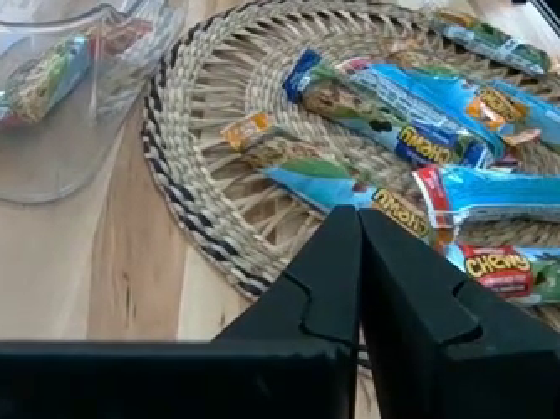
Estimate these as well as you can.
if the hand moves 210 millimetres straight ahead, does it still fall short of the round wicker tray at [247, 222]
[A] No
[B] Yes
A

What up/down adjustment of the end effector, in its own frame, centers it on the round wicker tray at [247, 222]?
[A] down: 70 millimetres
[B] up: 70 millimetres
A

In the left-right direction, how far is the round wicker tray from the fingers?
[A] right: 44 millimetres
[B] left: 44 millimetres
B

